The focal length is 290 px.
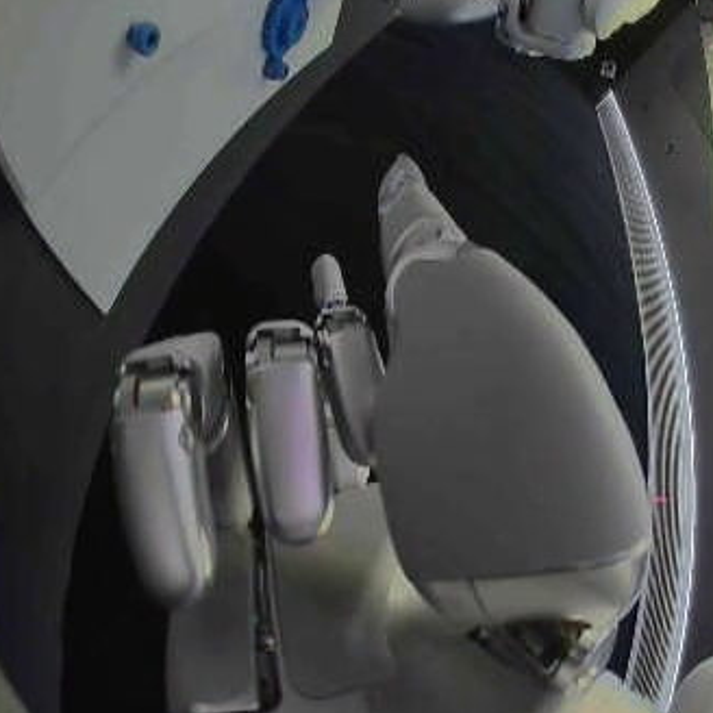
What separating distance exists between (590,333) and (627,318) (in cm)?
37.8

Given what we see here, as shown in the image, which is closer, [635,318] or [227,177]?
[227,177]

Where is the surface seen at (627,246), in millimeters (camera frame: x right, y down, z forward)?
(1543, -472, 1140)

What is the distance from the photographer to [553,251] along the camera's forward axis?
3.094 feet

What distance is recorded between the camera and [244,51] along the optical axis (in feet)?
0.611

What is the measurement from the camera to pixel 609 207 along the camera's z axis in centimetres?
119.1

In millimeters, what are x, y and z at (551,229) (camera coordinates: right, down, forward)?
(795, -412, 970)

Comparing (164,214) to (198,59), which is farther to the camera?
(164,214)

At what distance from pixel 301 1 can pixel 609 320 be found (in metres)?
1.376

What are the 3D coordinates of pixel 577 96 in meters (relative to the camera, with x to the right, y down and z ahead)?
(1.787, -1.729, 1.541)

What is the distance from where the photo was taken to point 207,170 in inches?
9.80

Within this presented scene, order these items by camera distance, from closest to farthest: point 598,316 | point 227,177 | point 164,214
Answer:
point 164,214, point 227,177, point 598,316

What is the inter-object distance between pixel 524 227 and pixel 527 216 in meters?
0.058

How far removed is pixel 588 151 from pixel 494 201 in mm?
1237

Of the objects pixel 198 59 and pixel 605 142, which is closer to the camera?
pixel 198 59

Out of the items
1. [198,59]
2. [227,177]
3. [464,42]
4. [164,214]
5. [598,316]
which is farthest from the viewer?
[464,42]

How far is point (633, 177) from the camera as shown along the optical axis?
3.878 feet

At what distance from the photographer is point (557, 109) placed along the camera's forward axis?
52.38 inches

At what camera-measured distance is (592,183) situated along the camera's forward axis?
1.200 meters

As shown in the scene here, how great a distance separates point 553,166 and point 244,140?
4.925 feet

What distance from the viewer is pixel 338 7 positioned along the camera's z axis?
27.2 centimetres

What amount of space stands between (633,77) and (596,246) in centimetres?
203.8

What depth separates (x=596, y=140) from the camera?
141.8cm
